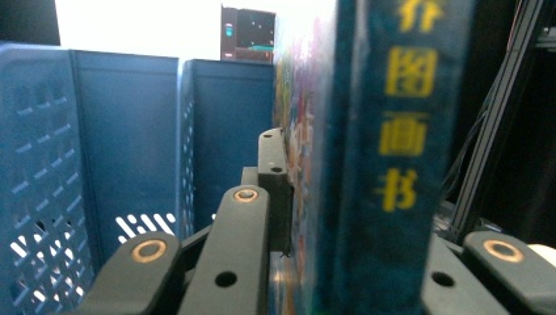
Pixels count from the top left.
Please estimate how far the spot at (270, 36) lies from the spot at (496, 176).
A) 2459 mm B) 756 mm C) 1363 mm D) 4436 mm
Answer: C
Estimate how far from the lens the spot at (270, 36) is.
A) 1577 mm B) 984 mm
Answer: A
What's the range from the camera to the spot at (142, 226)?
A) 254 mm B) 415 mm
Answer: A
